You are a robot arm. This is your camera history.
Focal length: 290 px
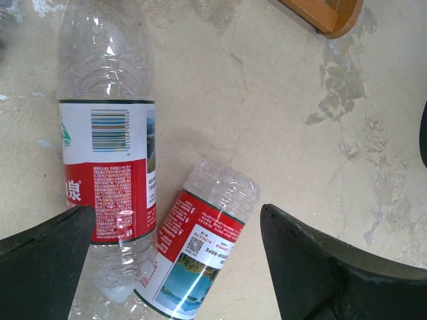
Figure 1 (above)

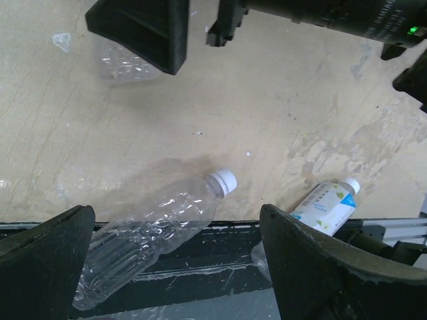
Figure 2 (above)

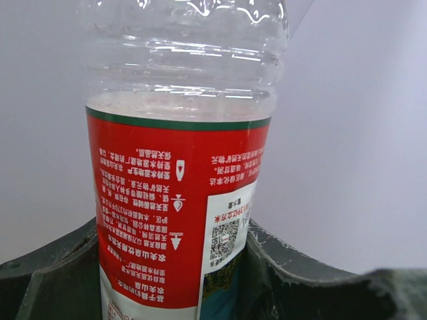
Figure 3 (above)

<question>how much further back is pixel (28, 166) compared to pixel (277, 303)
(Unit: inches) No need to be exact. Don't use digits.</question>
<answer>Twelve inches.</answer>
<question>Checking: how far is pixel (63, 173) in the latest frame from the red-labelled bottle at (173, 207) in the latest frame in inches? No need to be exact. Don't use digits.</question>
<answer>Sixteen inches.</answer>
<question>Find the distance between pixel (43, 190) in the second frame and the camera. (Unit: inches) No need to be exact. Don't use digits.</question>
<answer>Eleven inches.</answer>
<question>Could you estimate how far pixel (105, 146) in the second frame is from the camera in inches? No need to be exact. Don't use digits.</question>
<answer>Twelve inches.</answer>
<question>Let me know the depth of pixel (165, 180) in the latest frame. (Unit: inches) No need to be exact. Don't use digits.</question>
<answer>Three inches.</answer>
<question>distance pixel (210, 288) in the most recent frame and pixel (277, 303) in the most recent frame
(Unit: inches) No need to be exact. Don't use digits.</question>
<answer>One inch.</answer>
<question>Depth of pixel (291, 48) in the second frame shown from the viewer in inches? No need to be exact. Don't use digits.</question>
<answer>Fifteen inches.</answer>
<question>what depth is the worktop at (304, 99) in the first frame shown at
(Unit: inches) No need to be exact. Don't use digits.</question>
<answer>Thirteen inches.</answer>
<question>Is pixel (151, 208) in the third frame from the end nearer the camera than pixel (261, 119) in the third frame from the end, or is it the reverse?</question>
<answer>Pixel (151, 208) in the third frame from the end.</answer>
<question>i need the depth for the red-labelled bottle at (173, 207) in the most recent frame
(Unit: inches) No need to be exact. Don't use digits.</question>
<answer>Three inches.</answer>
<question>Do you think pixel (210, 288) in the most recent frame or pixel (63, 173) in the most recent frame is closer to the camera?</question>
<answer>Pixel (210, 288) in the most recent frame.</answer>
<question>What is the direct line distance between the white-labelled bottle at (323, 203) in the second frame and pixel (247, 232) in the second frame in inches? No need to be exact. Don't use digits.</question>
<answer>Five inches.</answer>
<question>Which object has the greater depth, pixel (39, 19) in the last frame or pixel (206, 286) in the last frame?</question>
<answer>Pixel (39, 19) in the last frame.</answer>
